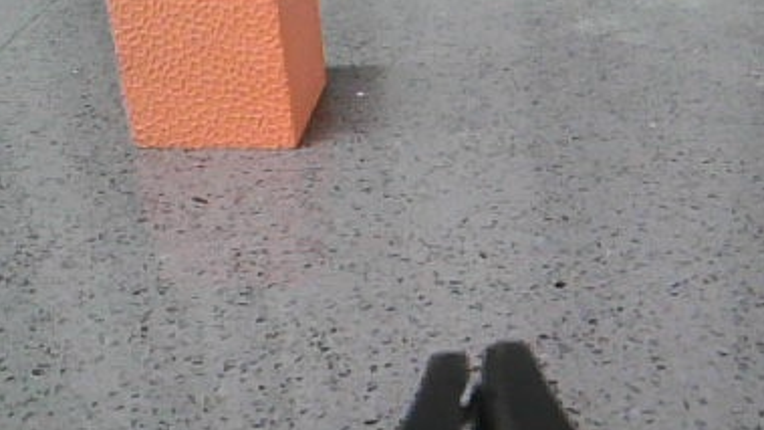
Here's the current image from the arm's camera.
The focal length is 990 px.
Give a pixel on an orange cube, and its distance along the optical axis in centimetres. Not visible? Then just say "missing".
216,47, 34 cm

